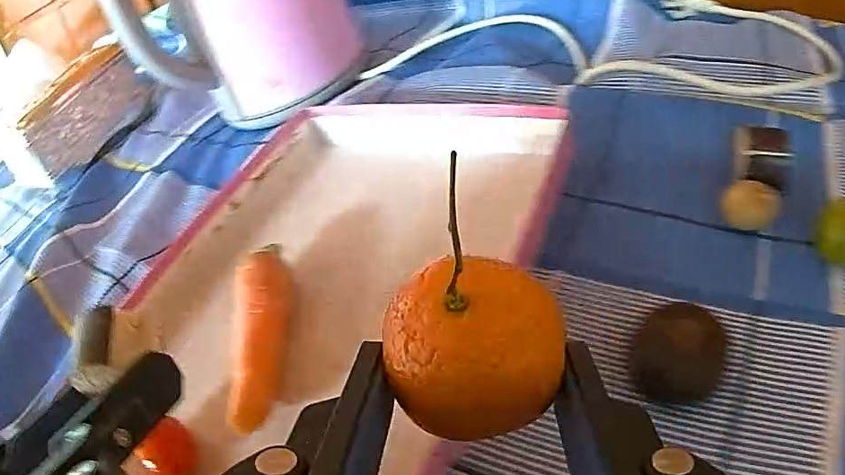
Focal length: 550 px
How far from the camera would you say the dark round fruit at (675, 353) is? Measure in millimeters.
Its depth is about 184 mm.
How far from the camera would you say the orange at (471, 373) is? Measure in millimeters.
Its depth is about 99 mm.
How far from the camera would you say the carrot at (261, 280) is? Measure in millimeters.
Its depth is about 238 mm.
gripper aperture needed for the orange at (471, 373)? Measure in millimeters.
I'd put it at 36 mm.
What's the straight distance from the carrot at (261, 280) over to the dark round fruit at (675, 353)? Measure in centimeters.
Estimated: 17.8 cm.
